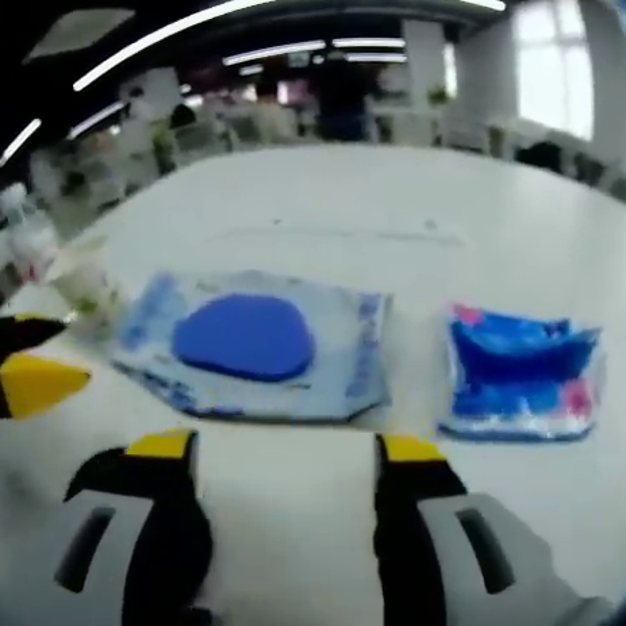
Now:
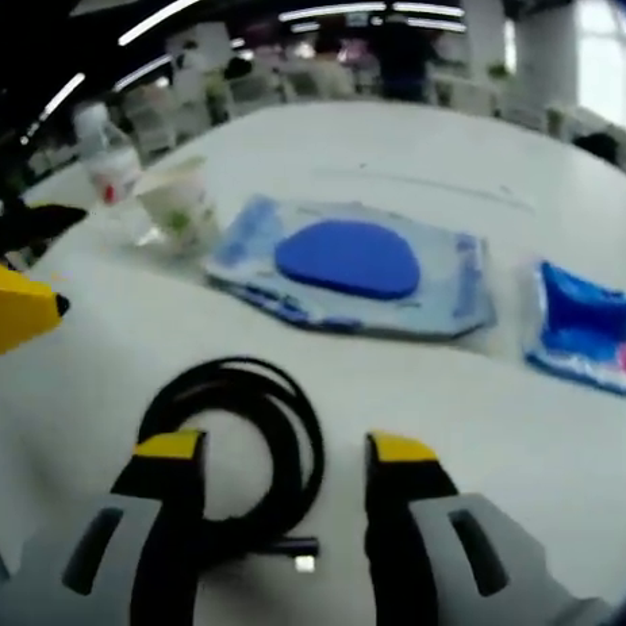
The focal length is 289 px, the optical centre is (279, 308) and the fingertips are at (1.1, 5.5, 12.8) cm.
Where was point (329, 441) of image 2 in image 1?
[218, 525]
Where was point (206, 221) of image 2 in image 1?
[112, 303]
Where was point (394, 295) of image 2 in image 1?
[282, 376]
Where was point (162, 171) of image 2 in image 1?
[73, 250]
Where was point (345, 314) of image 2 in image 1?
[231, 401]
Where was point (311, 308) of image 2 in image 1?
[200, 396]
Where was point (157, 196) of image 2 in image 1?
[65, 282]
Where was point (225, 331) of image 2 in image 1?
[123, 419]
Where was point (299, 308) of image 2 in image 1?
[188, 396]
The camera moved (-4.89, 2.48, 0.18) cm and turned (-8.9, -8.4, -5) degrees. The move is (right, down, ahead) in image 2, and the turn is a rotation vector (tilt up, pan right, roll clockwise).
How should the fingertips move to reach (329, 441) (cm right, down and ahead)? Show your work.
Same point in image 1: (218, 525)
Lens distortion: too large to triangulate
Depth by eye: about 13.4 cm
Right of the camera: about 2.6 cm
Down from the camera: about 6.8 cm
From the fingertips = (right, down, depth) - fingertips = (2.6, 6.8, 13.4) - (1.1, 5.5, 12.8) = (1.5, 1.3, 0.6) cm
Would the fingertips close on that exact spot? maybe
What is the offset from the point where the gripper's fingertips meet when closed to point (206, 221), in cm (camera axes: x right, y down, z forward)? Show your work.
Same point in image 1: (112, 303)
Lens distortion: too large to triangulate
Depth by eye: about 24.6 cm
Right of the camera: about -6.6 cm
Down from the camera: about -7.9 cm
From the fingertips = (right, down, depth) - fingertips = (-6.6, -7.9, 24.6) - (1.1, 5.5, 12.8) = (-7.7, -13.4, 11.8) cm
Would the fingertips close on that exact spot? no
